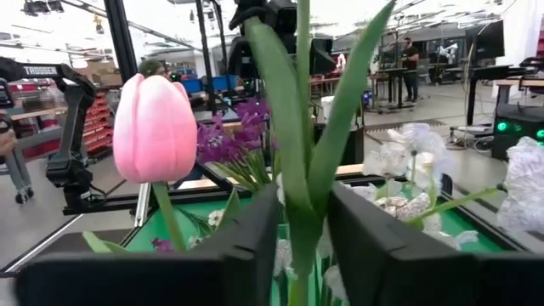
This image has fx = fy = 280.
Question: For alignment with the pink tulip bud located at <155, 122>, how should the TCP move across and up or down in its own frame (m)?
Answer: It's 0.059m to the left and 0.026m up.

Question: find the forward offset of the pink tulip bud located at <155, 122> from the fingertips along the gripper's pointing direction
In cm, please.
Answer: About 1.7cm, forward only.

